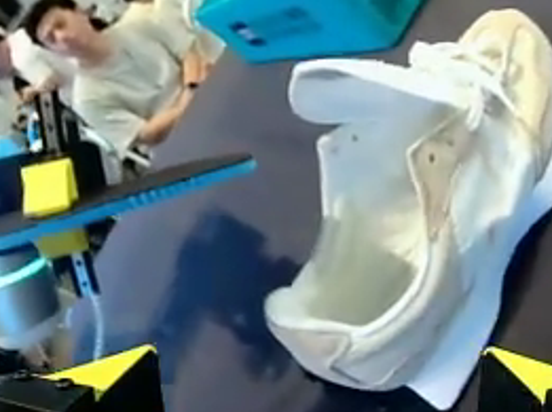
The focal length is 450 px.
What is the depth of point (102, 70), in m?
1.40
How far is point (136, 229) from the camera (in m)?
0.79
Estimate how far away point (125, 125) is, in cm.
147.1
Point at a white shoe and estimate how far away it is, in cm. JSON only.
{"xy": [449, 155], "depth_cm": 21.4}
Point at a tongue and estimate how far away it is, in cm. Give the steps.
Location: (330, 91)
Endpoints: (290, 91), (455, 91)
Apparent size = 455 - 290 = 165 px
Real size ≈ 8.6 cm
Depth = focal length * real size / apparent size = 450 * 8.6 / 165 = 23.5 cm
